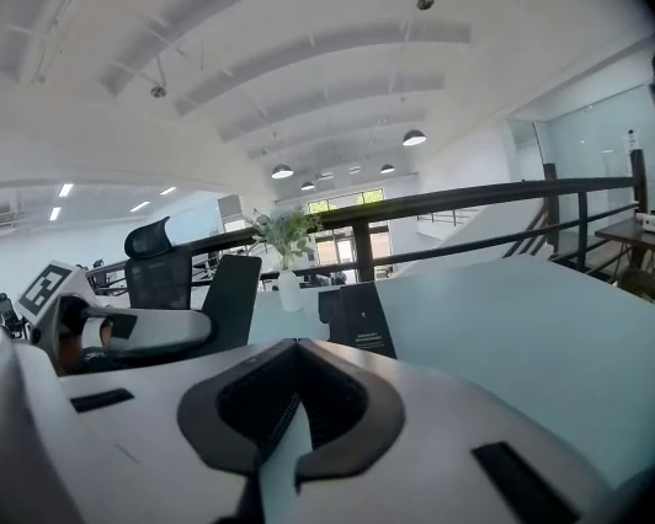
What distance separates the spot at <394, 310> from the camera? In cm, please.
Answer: It's 47 cm away.
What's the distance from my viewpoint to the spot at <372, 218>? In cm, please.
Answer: Roughly 70 cm from the viewpoint.
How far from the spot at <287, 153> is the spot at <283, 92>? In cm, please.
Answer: Looks like 231 cm.
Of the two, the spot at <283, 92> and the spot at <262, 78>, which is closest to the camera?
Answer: The spot at <262, 78> sits closer.
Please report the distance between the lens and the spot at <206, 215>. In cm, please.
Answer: Approximately 518 cm.
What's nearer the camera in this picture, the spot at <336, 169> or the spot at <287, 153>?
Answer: The closer one is the spot at <287, 153>.
